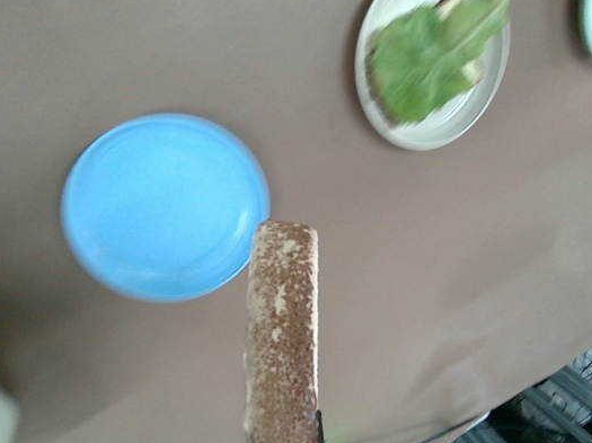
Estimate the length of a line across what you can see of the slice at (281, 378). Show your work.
Physical size ≈ 1.9 cm
Edge pixels: (246, 378), (316, 378)
Size in the image = 316 − 246 = 70 px
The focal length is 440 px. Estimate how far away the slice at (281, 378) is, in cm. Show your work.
Depth = focal length × physical size / size in the image = 440 × 1.9 / 70 = 11.9 cm
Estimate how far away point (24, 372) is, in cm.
48.3
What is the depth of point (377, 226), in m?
0.587
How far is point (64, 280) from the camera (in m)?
0.459
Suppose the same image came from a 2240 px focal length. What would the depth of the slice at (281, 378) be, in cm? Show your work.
Depth = focal length × physical size / size in the image = 2240 × 1.9 / 70 = 60.8 cm
